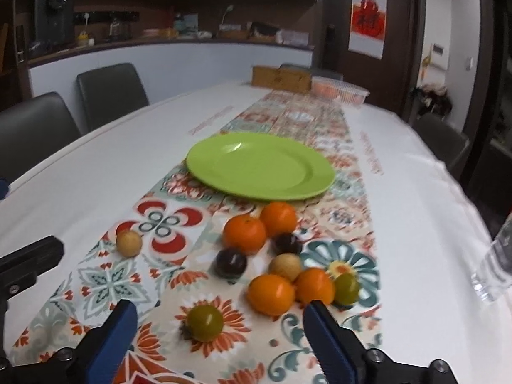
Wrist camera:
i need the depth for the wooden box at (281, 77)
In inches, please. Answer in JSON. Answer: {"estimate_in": 36.7}
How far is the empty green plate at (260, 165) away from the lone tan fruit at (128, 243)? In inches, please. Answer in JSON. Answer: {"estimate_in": 9.2}
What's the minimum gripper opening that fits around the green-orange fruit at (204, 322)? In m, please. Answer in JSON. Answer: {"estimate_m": 0.027}
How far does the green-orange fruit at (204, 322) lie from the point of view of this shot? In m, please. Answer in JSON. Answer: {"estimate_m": 0.167}
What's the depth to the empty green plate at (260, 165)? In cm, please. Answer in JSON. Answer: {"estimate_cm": 37.5}
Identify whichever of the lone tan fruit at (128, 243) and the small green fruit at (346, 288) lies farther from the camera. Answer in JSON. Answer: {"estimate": "lone tan fruit"}
